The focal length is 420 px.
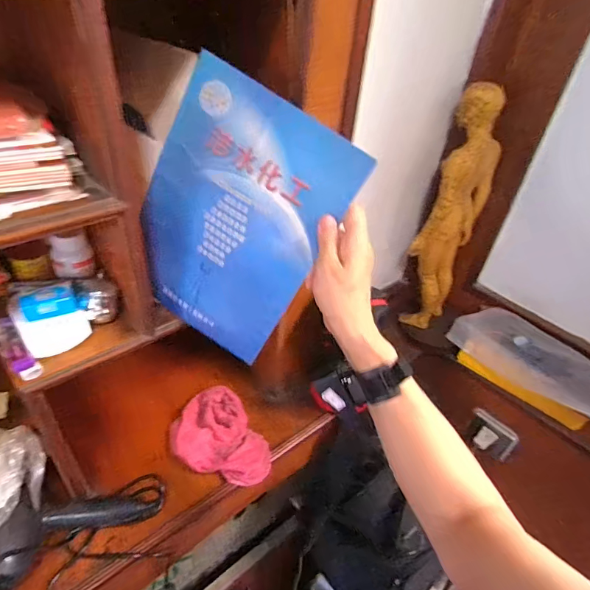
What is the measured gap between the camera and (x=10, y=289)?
0.52 meters

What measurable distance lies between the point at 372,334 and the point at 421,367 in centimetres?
61.8

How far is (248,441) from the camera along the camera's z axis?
686mm

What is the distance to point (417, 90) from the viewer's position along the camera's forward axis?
79.9 cm

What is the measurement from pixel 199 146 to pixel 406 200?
1.841ft

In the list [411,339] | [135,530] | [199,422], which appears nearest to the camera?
[135,530]

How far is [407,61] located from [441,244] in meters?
0.34

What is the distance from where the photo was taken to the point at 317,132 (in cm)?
43.4

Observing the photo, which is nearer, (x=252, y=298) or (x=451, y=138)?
(x=252, y=298)

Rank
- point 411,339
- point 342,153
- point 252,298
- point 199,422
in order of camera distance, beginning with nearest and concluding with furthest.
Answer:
point 342,153
point 252,298
point 199,422
point 411,339

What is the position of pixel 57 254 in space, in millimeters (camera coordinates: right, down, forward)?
(-293, -50, 509)

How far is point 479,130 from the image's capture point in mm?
715

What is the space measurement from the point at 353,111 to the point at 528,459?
776 mm

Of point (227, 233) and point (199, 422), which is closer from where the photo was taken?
point (227, 233)

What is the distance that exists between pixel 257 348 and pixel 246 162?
0.709ft

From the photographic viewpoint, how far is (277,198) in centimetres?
45.7

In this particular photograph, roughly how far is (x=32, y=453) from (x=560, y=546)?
1.00 meters

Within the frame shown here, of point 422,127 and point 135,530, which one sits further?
point 422,127

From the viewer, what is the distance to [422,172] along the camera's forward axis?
85.9cm

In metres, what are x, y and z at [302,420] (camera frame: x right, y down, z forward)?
(0.013, 0.234, 0.775)

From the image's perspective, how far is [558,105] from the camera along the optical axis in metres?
0.72

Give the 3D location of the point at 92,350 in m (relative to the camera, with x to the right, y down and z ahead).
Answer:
(-0.241, 0.066, 0.487)

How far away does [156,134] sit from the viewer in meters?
0.49
